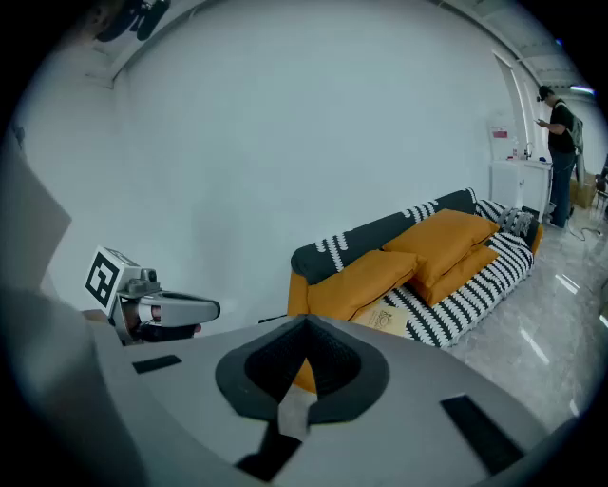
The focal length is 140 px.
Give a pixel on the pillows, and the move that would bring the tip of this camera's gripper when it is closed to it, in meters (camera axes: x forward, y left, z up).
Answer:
(366, 277), offset (0.439, -0.251, -0.080)

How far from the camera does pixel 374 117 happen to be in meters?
0.625

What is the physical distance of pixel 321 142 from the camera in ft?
2.241

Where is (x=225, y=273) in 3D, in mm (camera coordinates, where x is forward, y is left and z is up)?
(937, 572, -208)

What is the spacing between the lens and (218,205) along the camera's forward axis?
781 millimetres

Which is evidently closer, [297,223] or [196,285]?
[297,223]

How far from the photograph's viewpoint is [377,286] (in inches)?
19.12

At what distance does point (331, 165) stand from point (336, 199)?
0.627 feet

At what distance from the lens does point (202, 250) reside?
87.8 cm

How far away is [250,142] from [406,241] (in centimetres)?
98.7

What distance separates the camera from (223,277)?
947 millimetres

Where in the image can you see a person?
[560, 119]

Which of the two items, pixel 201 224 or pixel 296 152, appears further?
pixel 201 224

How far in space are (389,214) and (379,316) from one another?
63.3 cm

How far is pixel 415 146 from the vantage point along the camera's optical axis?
677 millimetres

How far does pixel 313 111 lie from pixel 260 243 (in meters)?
0.826

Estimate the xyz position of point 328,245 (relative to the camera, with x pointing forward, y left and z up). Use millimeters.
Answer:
(855, -136, -9)

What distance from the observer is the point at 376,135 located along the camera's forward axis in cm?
66.6

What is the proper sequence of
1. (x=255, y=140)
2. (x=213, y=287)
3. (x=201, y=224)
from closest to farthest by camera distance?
1. (x=255, y=140)
2. (x=201, y=224)
3. (x=213, y=287)
